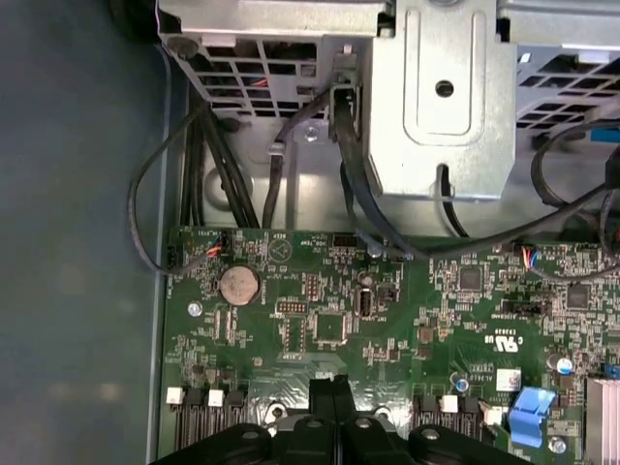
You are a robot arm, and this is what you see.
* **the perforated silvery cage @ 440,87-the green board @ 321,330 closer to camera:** perforated silvery cage
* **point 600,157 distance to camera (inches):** 8.7
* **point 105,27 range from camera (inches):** 5.6
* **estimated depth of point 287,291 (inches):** 8.1
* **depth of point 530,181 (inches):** 8.7
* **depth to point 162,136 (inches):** 7.7
